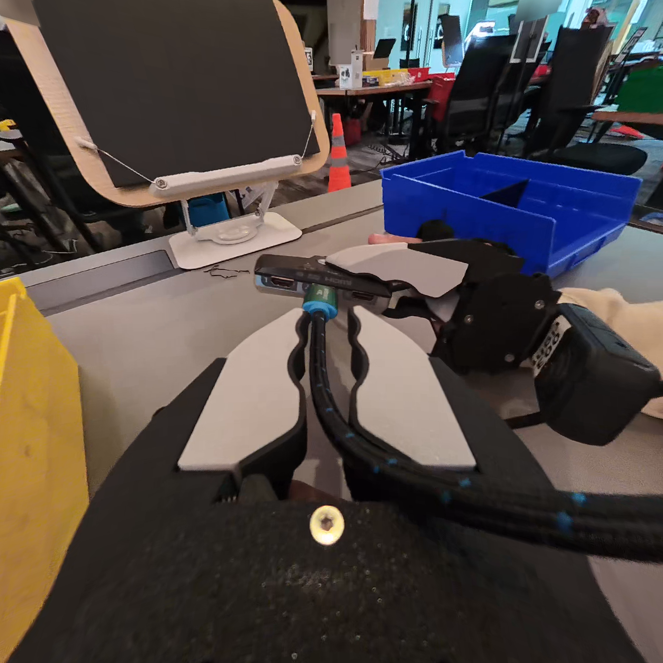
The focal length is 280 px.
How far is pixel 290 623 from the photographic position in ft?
0.127

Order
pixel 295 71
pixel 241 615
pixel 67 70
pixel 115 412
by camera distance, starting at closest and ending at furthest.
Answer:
1. pixel 241 615
2. pixel 115 412
3. pixel 67 70
4. pixel 295 71

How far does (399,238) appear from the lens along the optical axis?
198 millimetres

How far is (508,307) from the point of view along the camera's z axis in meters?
0.181

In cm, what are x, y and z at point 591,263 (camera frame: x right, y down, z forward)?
(38.0, -9.9, 40.7)

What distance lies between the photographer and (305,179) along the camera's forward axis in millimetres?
3212

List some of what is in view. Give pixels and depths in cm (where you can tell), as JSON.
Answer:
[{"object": "switch", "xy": [315, 278], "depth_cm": 17.5}, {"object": "grey table", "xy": [151, 334], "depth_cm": 34.2}, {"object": "yellow bin", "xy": [32, 412], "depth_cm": 18.3}, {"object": "blue bin", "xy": [502, 222], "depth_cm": 32.7}, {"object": "black braided cable", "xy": [323, 376]}, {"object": "white stand", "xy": [228, 175], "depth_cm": 37.4}]

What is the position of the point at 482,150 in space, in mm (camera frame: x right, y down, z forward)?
(1827, -2199, 3371)

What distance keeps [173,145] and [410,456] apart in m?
0.449

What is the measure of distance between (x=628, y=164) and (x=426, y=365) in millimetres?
2272

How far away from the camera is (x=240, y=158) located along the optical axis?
0.387 metres

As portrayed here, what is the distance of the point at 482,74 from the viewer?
7.370 feet

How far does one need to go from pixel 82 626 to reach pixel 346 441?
2.00 inches

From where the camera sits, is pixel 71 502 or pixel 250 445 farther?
pixel 71 502

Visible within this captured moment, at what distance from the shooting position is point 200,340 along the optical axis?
33.0cm

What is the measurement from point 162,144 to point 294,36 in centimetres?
26.6

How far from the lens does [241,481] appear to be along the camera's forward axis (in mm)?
62

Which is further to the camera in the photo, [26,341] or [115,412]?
[115,412]
